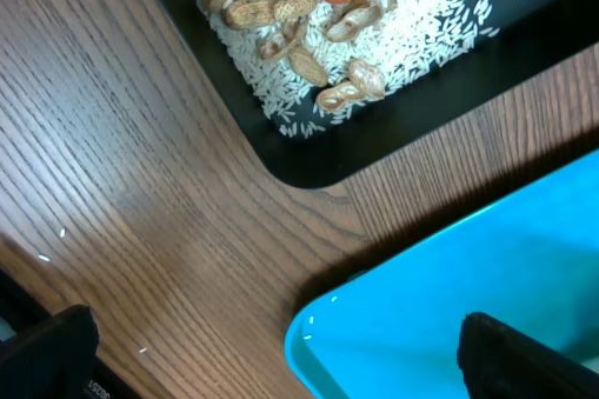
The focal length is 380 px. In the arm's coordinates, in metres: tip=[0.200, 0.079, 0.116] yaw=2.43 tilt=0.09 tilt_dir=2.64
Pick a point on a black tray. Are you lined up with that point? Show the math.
Black tray: at (395, 108)
Spot straight below the gripper: (257, 158)
Gap right in the picture ≈ 0.067 m
Gap up in the picture ≈ 0.030 m
Picture right, in the arm's axes = (cos(yaw), sin(yaw)) = (cos(2.43), sin(2.43)) = (-0.757, 0.653)
Picture up, in the arm's axes = (-sin(yaw), cos(yaw)) = (-0.653, -0.757)
Move = gap right × picture right + gap up × picture up = 0.067 × (-0.757, 0.653) + 0.030 × (-0.653, -0.757) = (-0.070, 0.021) m
Target = tip + move = (0.200, 0.079) + (-0.070, 0.021) = (0.130, 0.100) m
Length of the move = √((-0.070)² + 0.021²) = 0.073 m
Lined up (within 0.02 m)? 0.073 ≥ 0.02, so no
